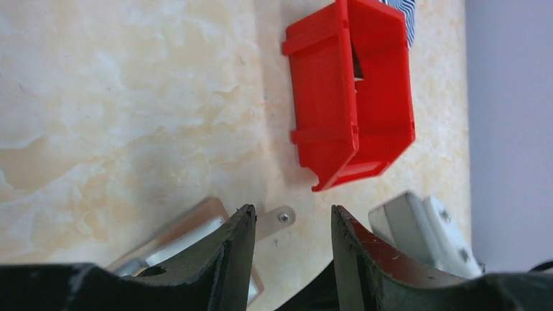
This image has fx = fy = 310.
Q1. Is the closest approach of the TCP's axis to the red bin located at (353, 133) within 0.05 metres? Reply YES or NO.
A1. NO.

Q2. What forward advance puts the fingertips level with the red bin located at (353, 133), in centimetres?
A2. Approximately 11.7 centimetres.

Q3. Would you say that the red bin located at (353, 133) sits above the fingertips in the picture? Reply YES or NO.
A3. YES.

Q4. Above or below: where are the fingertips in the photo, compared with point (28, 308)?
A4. Above.

